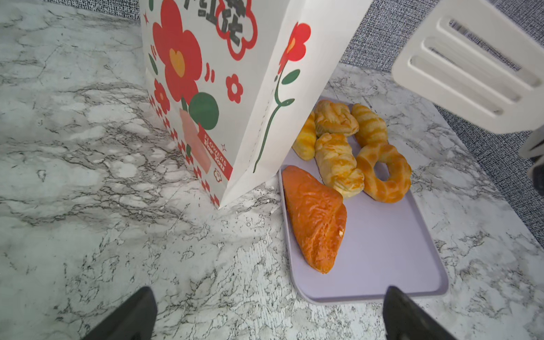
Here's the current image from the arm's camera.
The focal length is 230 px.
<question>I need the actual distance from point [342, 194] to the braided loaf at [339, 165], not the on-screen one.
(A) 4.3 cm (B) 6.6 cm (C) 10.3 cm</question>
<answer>(A)</answer>
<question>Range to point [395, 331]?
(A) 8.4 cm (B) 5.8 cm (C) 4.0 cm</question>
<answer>(A)</answer>
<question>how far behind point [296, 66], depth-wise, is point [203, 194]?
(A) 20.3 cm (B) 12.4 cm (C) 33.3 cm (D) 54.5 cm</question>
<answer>(B)</answer>
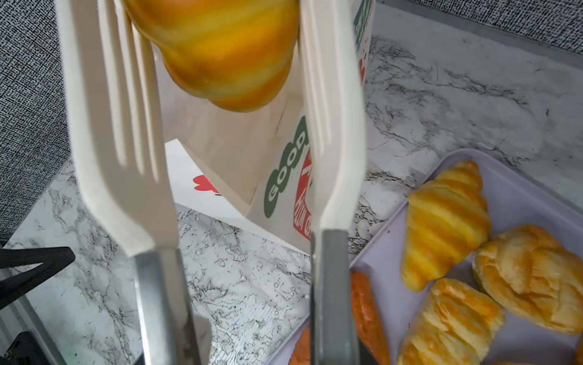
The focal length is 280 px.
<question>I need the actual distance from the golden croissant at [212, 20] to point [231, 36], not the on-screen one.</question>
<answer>0.7 cm</answer>
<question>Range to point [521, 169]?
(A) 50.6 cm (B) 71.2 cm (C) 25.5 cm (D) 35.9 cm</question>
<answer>(D)</answer>
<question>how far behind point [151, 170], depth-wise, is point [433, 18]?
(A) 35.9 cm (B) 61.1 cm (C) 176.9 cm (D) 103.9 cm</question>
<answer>(A)</answer>
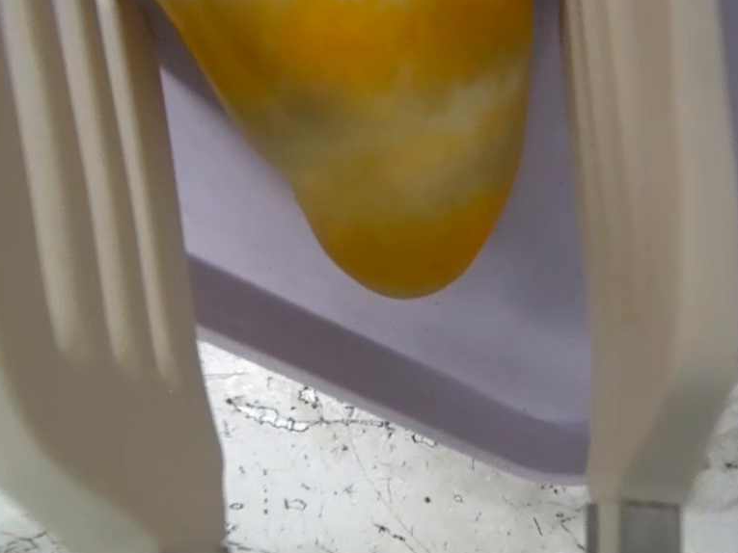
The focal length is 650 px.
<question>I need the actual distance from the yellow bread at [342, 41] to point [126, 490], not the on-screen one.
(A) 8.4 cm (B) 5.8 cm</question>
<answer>(B)</answer>
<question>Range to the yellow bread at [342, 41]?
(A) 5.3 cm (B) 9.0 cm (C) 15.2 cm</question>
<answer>(B)</answer>
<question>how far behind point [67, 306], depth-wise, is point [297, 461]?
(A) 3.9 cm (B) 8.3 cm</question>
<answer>(B)</answer>
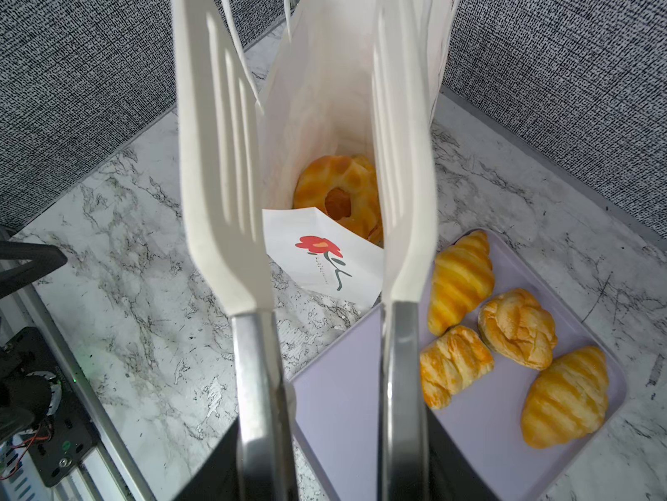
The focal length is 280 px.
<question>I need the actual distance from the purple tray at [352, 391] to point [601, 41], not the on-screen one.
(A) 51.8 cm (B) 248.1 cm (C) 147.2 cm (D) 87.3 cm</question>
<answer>(A)</answer>
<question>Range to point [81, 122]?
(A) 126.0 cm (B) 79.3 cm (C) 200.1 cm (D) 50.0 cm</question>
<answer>(D)</answer>
